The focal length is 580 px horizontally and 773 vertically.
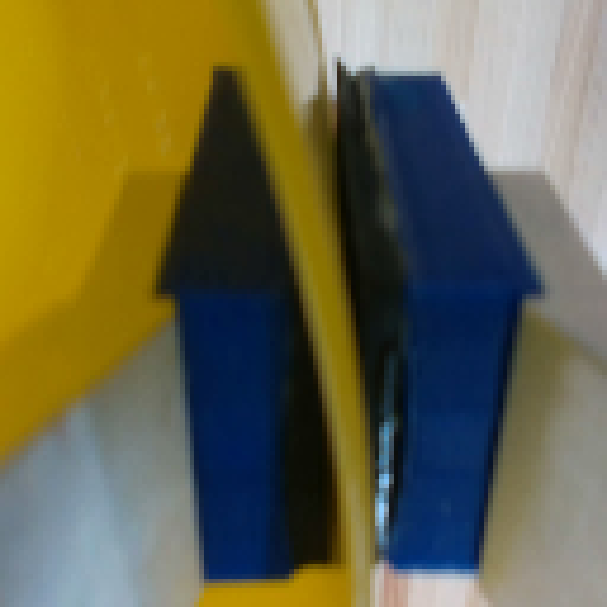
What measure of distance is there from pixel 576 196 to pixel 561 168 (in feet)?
0.082

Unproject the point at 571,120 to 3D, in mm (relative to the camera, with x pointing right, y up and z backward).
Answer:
(200, 102, -444)

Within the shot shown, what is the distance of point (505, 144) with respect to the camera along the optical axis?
0.445m

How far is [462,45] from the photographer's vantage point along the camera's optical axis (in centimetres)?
41.2

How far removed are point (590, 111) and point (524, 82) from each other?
0.058 metres

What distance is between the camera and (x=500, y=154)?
44.7 centimetres

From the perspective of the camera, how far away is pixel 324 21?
39.4 centimetres

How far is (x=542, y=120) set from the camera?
441mm

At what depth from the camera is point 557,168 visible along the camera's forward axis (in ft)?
1.500

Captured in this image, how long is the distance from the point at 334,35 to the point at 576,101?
0.187 m

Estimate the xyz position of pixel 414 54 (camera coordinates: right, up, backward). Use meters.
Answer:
(0.077, 0.130, -0.411)

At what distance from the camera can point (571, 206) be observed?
1.554 feet

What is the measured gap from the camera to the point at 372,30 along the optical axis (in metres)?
0.401

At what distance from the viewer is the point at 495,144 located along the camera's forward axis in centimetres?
44.4

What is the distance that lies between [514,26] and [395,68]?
0.279ft

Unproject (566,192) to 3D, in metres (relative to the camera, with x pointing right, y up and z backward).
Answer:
(0.207, 0.065, -0.468)
